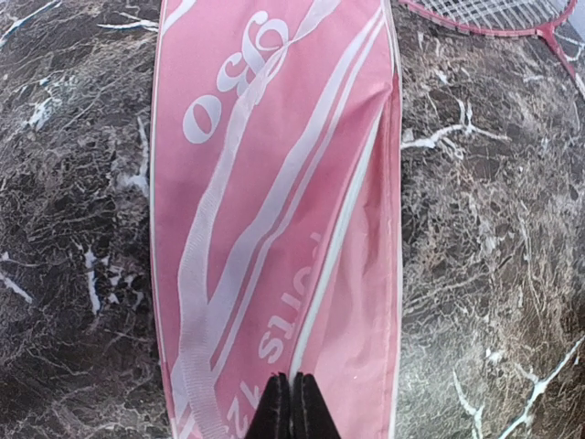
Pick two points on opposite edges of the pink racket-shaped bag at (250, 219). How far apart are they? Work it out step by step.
Physical size ~ 15.0 cm
Opposite edges: (152, 219), (398, 219)
Size in the image = 398 - 152 = 246 px
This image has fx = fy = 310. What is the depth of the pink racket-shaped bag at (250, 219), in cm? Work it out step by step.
Distance from the camera = focal length * physical size / size in the image = 310 * 15.0 / 246 = 18.9 cm
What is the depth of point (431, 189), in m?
0.19
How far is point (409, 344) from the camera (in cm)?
17.0
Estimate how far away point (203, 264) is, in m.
0.17
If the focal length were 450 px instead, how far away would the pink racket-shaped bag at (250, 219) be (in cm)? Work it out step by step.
Distance from the camera = focal length * physical size / size in the image = 450 * 15.0 / 246 = 27.4 cm
